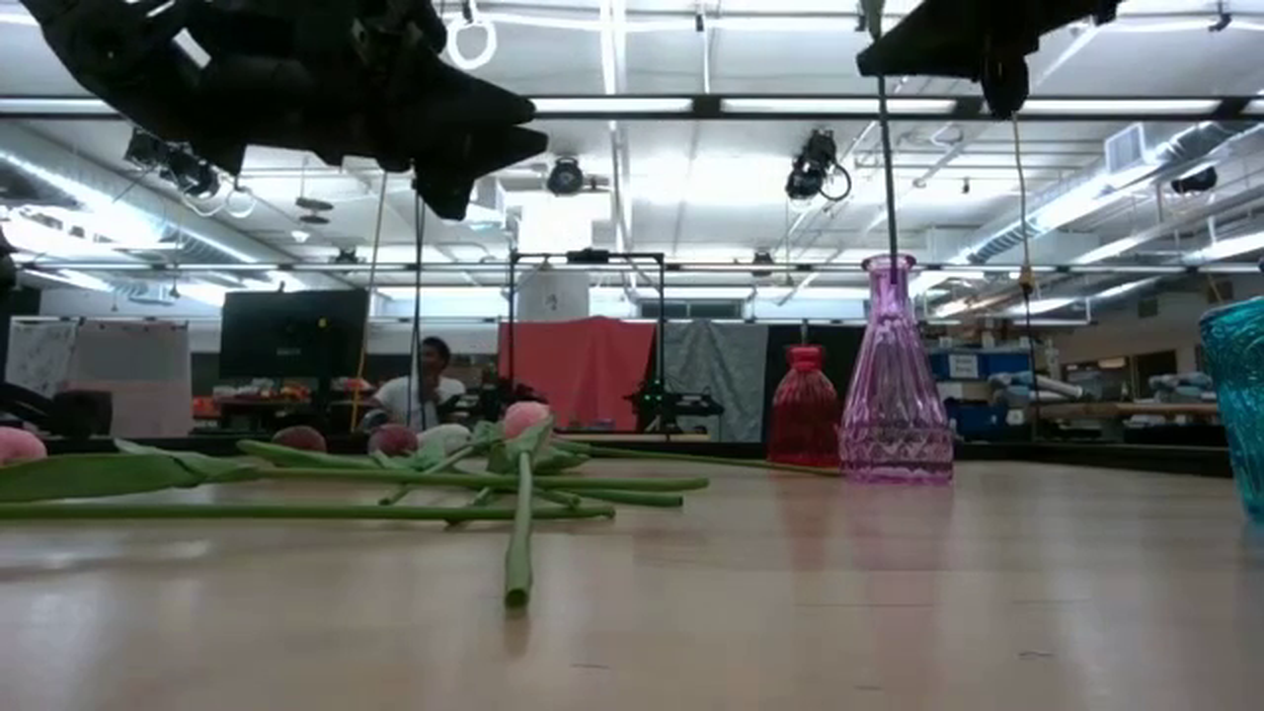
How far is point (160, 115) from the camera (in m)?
0.400
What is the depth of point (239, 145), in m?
0.422
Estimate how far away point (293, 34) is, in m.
0.409
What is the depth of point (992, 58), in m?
0.460
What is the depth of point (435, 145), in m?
0.422
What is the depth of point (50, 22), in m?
0.380
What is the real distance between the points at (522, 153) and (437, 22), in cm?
11.0
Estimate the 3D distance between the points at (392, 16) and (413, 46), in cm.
5.4
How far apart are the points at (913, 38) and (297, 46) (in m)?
0.372
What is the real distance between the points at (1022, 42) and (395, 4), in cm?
39.3
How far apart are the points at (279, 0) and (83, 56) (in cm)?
11.0
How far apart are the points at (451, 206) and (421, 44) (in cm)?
11.6
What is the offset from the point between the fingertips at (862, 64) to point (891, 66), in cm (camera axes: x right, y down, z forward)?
1.5, 0.8, -1.4
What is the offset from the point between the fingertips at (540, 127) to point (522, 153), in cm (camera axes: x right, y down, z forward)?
-1.3, 1.1, 1.5
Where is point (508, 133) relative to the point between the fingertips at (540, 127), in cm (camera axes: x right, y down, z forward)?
-2.3, -0.4, 2.1
